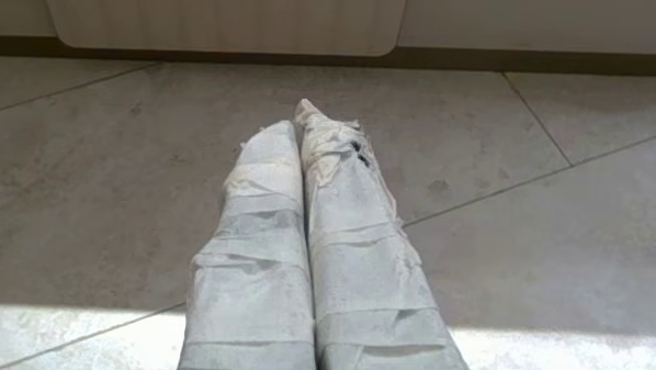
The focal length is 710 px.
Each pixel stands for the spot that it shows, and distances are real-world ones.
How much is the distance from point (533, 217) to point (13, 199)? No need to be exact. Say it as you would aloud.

five hundred eighty-nine millimetres

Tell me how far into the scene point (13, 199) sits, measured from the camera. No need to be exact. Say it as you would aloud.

seven hundred seventy-three millimetres

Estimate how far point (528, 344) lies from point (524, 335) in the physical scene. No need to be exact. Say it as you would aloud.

nine millimetres

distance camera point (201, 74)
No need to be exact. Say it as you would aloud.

eight hundred eighty-eight millimetres

